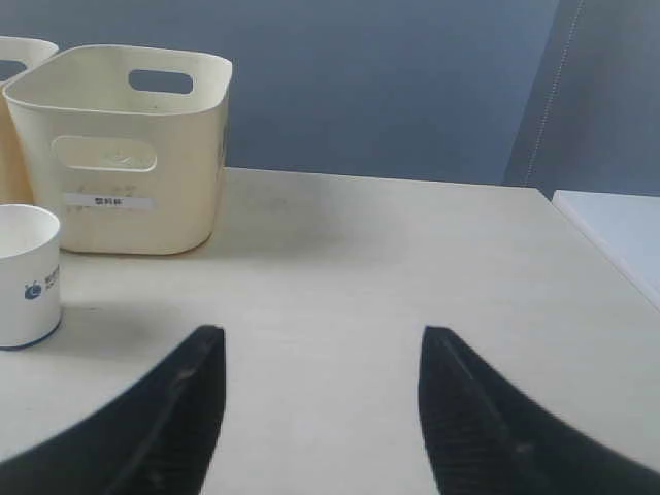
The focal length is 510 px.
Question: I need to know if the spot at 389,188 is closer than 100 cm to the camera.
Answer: yes

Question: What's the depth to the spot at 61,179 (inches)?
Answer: 16.9 in

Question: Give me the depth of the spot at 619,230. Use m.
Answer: 0.602 m

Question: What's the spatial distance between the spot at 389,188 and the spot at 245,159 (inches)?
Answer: 16.2 in

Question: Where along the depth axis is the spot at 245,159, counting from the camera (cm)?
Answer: 99.6 cm

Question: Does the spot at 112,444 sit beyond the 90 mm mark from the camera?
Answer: no

